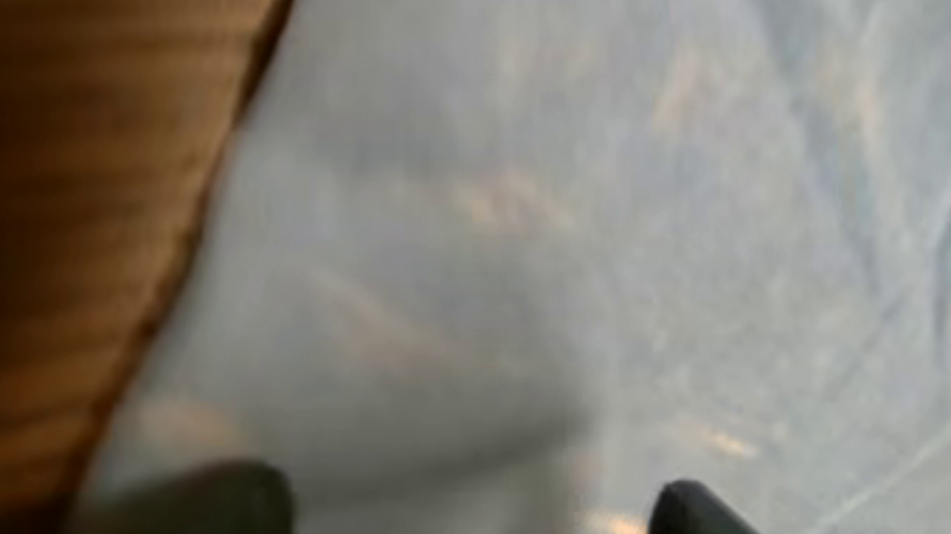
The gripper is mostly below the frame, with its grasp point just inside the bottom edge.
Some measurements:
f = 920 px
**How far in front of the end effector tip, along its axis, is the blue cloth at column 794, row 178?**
4.1 cm ahead.

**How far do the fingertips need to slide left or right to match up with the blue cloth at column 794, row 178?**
It comes to 4.4 cm right.

